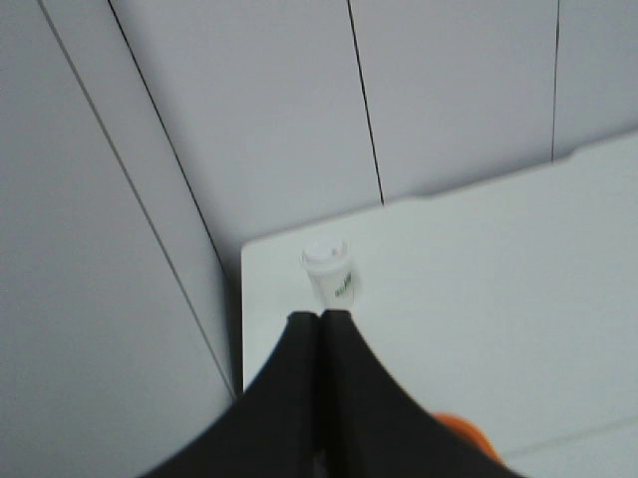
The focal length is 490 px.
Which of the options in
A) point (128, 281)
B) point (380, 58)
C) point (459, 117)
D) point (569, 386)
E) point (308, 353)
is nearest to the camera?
point (308, 353)

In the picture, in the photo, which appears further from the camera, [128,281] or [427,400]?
[427,400]

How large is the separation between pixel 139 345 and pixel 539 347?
0.577 metres

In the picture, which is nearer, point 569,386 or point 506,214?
point 569,386

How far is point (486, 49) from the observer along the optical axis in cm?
94.2

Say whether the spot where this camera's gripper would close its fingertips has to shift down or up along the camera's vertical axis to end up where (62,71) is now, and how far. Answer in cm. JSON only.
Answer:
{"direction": "up", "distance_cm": 20.4}

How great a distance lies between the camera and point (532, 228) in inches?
38.84

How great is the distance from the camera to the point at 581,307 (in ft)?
2.624

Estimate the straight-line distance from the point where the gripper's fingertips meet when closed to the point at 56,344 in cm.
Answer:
40.2

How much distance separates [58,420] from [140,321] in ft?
0.670

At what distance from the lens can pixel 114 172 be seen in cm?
65.5

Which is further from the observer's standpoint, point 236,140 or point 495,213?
point 495,213

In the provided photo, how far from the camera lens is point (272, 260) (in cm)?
106.9

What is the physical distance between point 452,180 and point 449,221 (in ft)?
0.325

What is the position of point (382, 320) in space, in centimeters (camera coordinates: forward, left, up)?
(86.8, -11.5, -18.1)

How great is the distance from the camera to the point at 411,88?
957 millimetres

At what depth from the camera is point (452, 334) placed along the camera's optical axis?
81.0cm

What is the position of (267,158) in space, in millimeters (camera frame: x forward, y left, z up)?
(999, 101, 119)

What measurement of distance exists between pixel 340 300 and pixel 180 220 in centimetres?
31.9

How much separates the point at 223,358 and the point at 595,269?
68.2cm

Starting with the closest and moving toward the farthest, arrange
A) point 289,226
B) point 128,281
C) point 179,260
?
point 128,281, point 179,260, point 289,226

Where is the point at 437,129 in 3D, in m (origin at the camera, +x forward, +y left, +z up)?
(1.019, -0.248, 0.181)

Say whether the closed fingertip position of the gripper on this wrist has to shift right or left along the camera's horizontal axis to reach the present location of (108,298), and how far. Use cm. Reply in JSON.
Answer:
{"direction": "left", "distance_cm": 23.3}

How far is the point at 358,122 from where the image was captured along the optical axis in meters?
0.983

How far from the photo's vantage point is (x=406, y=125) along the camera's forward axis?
100.3cm

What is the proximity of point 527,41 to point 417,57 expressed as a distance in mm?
220

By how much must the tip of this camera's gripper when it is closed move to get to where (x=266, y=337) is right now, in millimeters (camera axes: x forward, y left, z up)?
(768, 91, -185)
